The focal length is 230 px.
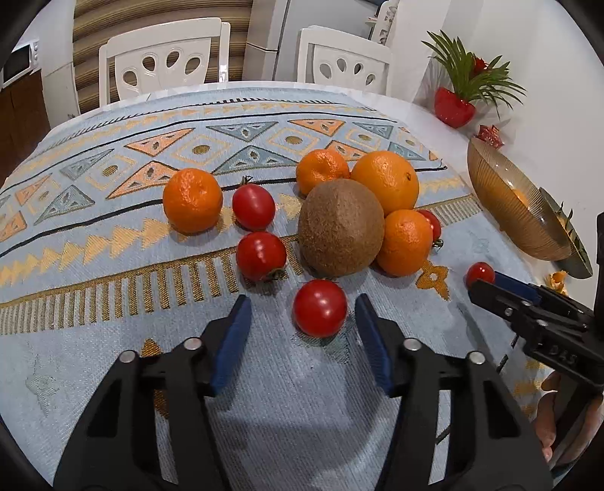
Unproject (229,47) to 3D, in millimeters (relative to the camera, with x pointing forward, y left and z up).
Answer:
(1110, 490, 1314)

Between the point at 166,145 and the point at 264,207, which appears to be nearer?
the point at 264,207

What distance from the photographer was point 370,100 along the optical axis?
0.489m

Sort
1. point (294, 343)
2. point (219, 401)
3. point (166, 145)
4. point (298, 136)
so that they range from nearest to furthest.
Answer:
point (219, 401) → point (294, 343) → point (166, 145) → point (298, 136)

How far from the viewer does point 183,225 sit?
0.130 meters

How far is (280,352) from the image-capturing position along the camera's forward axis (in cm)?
11.1

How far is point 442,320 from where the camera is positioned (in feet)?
0.459

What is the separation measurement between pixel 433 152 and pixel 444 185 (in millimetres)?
95

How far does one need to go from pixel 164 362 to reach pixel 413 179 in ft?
0.610

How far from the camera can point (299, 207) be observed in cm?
17.9

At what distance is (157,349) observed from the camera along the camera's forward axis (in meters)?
0.096

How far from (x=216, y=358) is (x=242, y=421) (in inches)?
1.89

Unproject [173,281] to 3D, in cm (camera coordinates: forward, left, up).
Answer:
(12.2, 7.6, -2.4)

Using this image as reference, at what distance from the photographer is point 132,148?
18.5cm

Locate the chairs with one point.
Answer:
[162, 60]

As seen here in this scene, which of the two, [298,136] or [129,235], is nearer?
[129,235]

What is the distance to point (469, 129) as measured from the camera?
2.084 ft

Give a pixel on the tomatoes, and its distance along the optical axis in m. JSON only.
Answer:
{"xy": [319, 308], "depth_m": 0.108}

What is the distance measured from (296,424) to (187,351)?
0.219ft
